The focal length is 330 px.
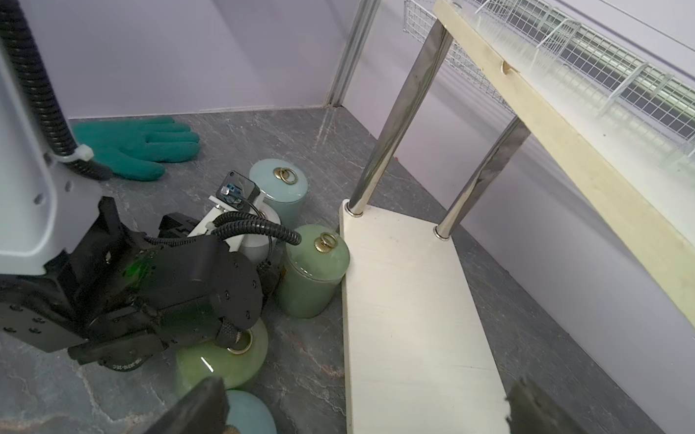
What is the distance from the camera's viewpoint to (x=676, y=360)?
507 mm

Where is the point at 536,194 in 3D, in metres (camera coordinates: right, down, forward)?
(0.356, -0.039, 0.602)

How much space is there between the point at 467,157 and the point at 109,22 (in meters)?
0.647

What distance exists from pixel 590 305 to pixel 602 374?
0.392ft

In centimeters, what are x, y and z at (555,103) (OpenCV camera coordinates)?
(11.6, -5.9, 17.6)

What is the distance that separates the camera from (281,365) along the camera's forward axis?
15.10 inches

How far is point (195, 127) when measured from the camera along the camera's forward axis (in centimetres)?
60.1

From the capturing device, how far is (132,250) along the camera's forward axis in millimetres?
248

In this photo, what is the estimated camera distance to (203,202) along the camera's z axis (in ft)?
1.626

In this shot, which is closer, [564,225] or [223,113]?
[564,225]

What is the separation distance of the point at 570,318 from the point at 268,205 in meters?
0.576

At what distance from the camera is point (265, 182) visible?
0.439 m

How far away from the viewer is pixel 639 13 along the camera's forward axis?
0.445 m

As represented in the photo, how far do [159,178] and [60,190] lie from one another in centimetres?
34.1

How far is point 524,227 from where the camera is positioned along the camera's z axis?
626 mm

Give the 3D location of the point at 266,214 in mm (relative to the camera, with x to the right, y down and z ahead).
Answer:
(-97, -3, 408)

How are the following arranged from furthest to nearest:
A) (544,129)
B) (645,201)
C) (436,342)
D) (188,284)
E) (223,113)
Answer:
(223,113)
(436,342)
(188,284)
(544,129)
(645,201)

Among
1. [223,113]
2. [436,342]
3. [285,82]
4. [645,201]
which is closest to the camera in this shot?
[645,201]

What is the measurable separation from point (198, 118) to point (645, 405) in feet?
3.007

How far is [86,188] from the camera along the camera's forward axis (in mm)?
204

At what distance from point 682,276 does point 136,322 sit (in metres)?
0.276

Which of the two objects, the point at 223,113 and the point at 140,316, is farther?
the point at 223,113

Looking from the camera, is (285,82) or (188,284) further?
(285,82)
